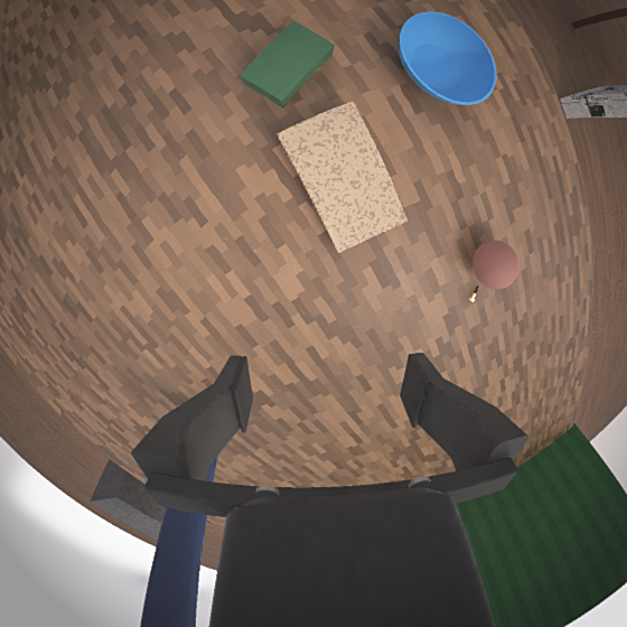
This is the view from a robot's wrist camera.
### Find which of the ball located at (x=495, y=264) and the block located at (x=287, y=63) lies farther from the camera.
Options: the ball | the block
the ball

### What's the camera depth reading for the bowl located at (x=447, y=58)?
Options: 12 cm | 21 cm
21 cm

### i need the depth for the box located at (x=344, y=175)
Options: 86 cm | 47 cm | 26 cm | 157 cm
26 cm

